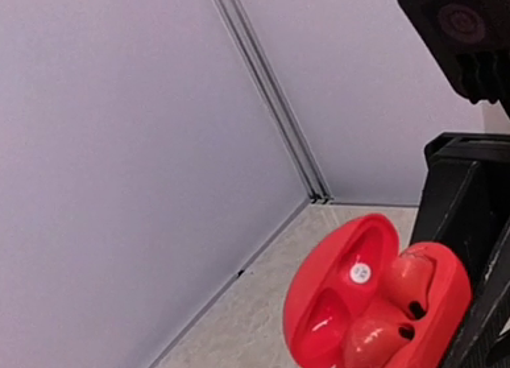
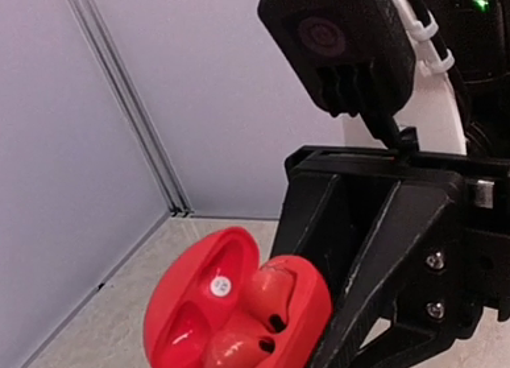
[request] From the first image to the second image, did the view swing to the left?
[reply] No.
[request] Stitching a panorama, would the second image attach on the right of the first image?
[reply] Yes.
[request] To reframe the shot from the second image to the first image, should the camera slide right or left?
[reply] Left.
